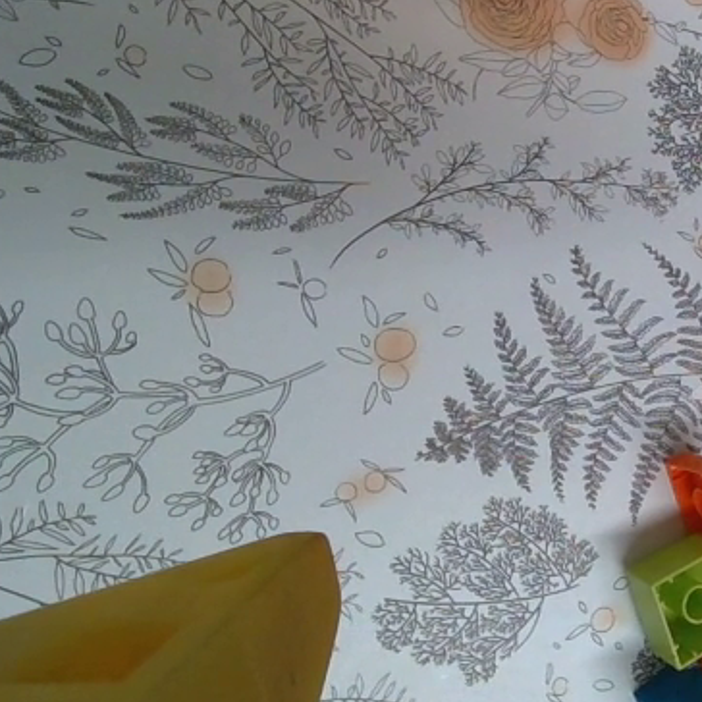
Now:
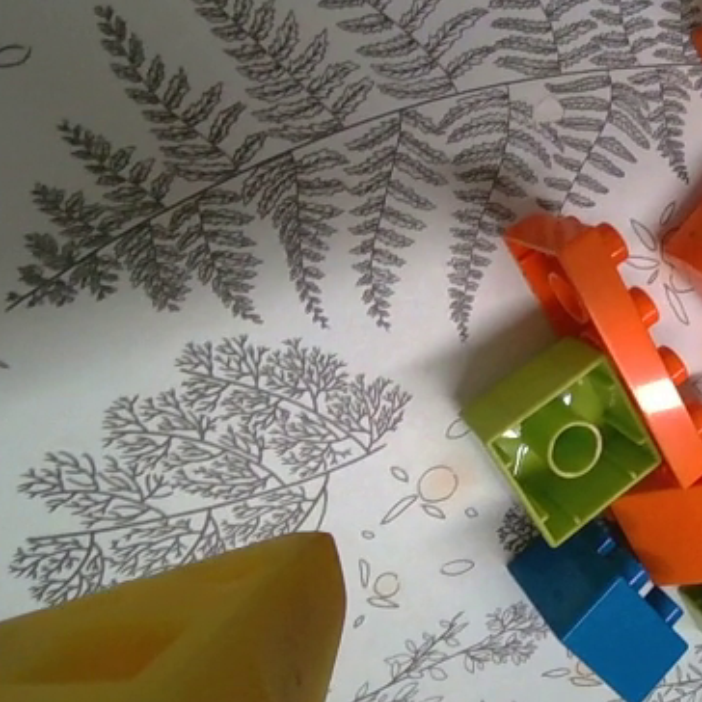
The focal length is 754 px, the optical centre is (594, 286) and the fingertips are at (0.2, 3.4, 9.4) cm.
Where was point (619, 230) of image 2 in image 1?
out of view
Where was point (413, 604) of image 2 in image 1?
out of view
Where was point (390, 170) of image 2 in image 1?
[612, 415]
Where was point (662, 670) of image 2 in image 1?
out of view
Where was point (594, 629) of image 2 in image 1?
out of view
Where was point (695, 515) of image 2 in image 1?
out of view
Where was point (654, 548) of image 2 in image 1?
out of view
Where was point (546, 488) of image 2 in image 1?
[676, 630]
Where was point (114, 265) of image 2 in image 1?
[469, 445]
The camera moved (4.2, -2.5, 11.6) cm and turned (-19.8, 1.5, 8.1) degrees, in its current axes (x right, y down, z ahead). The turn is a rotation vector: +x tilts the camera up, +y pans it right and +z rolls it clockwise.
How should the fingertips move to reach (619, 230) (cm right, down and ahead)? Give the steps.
In image 1: out of view, so can't triangulate
Depth ~ 18.3 cm
Right of the camera = (x - centre x) * depth / focal length = (619 - 594) * 18.3 / 754 = 0.6 cm
Down from the camera = (y - centre y) * depth / focal length = (230 - 286) * 18.3 / 754 = -1.4 cm
From the fingertips = (right, down, depth) - fingertips = (0.6, -1.4, 18.3) - (0.2, 3.4, 9.4) = (0.4, -4.8, 8.9) cm
If I closed now, would that point be between the fingertips? no
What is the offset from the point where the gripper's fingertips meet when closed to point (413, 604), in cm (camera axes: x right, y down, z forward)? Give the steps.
In image 1: out of view, so can't triangulate
Depth ~ 17.6 cm
Right of the camera = (x - centre x) * depth / focal length = (413 - 594) * 17.6 / 754 = -4.2 cm
Down from the camera = (y - centre y) * depth / focal length = (604 - 286) * 17.6 / 754 = 7.4 cm
From the fingertips = (right, down, depth) - fingertips = (-4.2, 7.4, 17.6) - (0.2, 3.4, 9.4) = (-4.4, 4.0, 8.2) cm
If I closed now, would that point be between the fingertips? no
